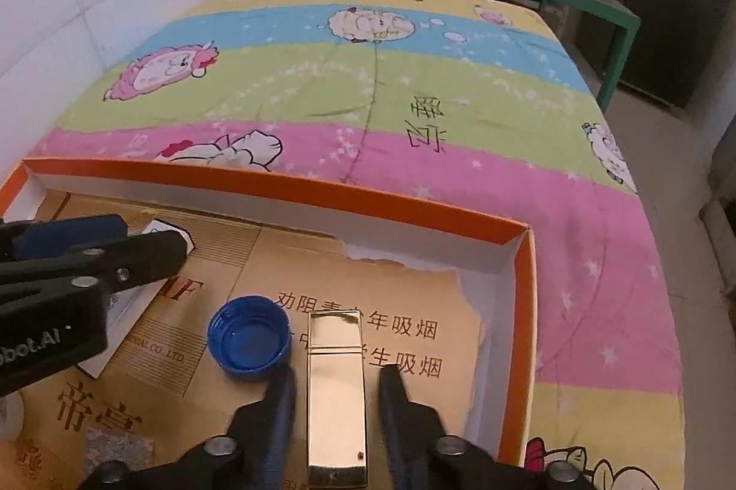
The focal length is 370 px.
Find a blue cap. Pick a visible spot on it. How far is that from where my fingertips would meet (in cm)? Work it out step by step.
Where the fingertips would meet: pixel (342, 381), depth ≈ 12.9 cm
Blue cap: pixel (250, 334), depth ≈ 13.2 cm
Ahead = object depth - fingertip depth = 13.2 - 12.9 = 0.3 cm
Right of the fingertips ≈ -3.3 cm
Down from the fingertips ≈ -1.6 cm
Total distance = √(ahead² + right² + down²) = √(0.3² + (-3.3)² + (-1.6)²) = 3.7 cm
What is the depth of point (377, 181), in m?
0.185
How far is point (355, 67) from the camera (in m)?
0.252
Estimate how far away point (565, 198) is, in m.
0.177
